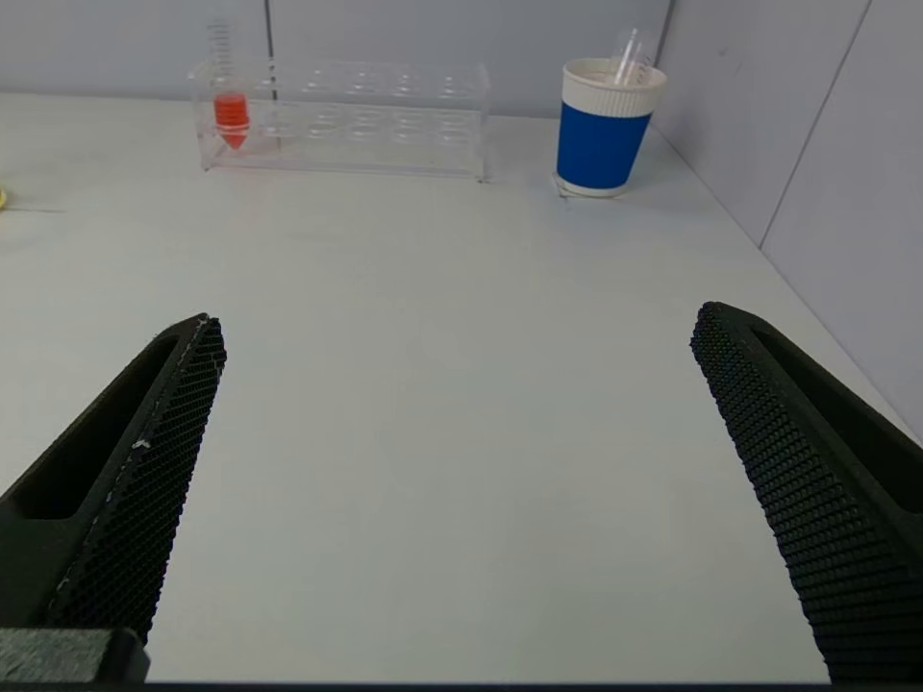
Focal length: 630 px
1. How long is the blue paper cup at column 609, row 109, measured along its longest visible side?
0.109 meters.
